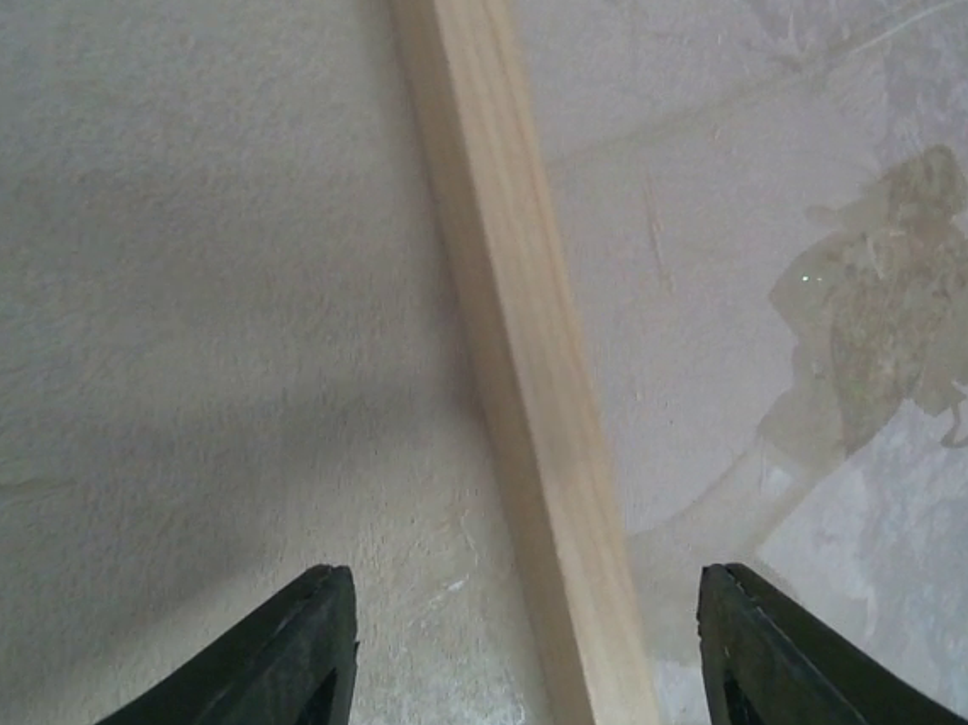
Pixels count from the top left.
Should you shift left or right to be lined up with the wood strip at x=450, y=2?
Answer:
left
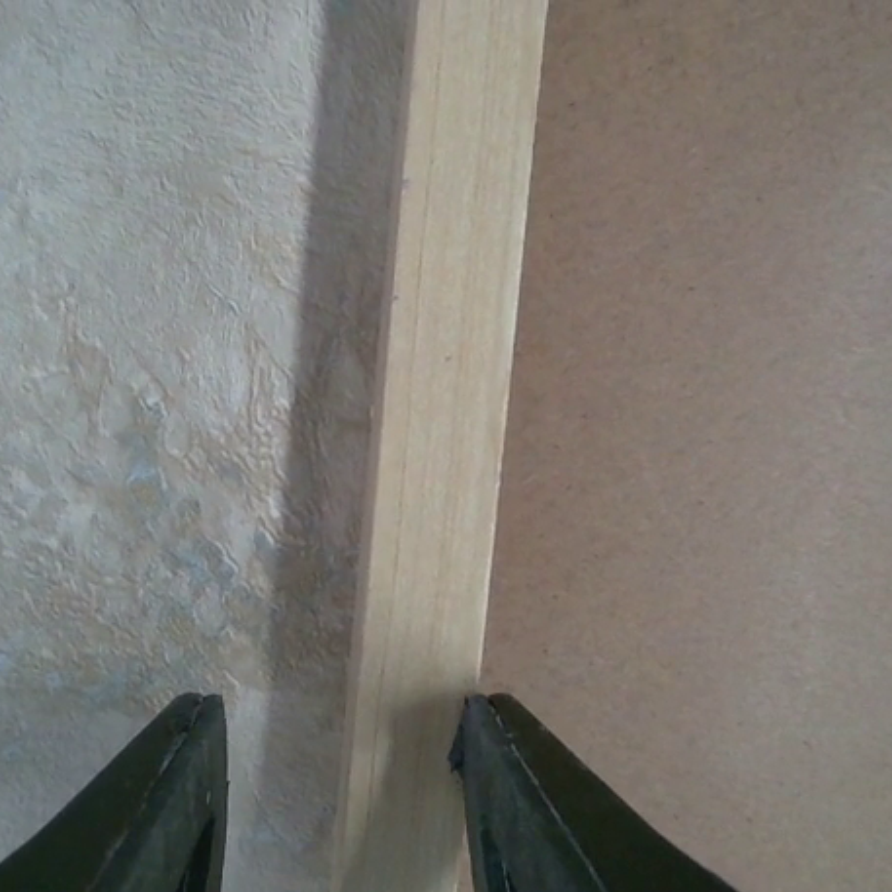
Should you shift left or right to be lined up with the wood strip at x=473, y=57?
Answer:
right
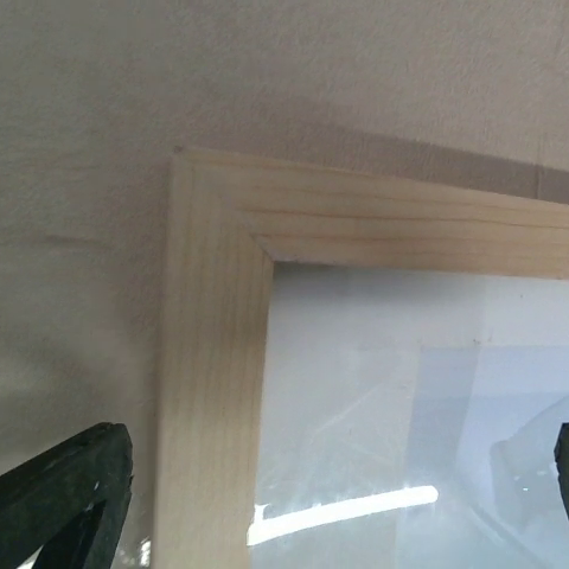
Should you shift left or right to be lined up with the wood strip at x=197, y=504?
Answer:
left
